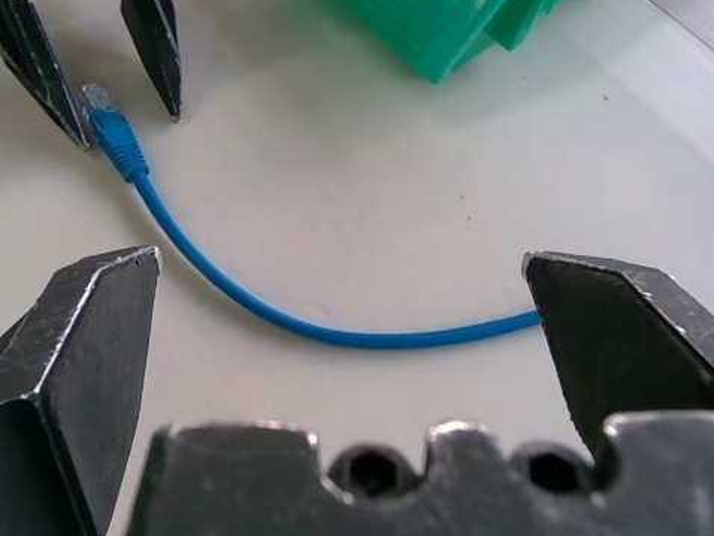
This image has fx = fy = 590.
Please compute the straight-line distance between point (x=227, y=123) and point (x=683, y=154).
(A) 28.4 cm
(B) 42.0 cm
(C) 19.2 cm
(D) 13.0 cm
C
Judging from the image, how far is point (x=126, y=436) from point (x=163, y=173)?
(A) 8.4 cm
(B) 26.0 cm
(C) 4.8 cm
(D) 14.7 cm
D
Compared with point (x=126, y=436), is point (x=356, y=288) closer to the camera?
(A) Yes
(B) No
B
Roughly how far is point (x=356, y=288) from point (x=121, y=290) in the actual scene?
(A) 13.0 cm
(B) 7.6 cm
A
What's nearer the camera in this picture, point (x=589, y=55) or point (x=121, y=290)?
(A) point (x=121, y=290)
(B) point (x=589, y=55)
A
